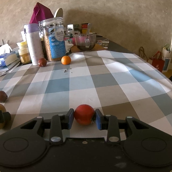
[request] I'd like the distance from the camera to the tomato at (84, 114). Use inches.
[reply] Roughly 5.1 in.
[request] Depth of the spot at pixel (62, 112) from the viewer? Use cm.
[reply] Roughly 18.3 cm.
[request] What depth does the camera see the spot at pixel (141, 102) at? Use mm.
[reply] Roughly 189 mm.
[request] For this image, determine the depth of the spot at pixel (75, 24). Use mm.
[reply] Roughly 1227 mm.
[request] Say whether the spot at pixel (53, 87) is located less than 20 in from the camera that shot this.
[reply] Yes.
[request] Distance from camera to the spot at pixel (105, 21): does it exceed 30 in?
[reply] Yes.
